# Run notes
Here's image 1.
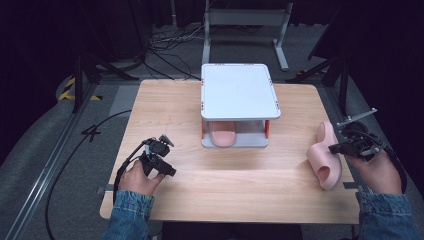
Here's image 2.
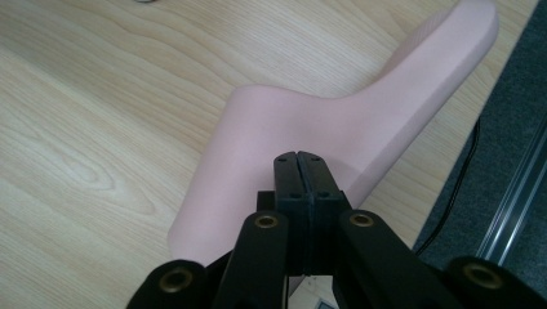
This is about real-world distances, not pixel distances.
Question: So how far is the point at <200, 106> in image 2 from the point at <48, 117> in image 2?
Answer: 4.6 inches

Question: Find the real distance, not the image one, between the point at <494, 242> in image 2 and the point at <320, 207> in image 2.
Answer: 42.9 inches

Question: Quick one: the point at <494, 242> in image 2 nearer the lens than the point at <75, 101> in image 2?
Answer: no

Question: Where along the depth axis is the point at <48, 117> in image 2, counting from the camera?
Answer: 8.4 inches

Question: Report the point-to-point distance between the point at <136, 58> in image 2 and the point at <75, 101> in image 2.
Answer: 2.2 inches

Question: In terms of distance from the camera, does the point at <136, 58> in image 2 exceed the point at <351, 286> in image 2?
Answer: yes

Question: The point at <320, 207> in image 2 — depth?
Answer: 3.1 inches

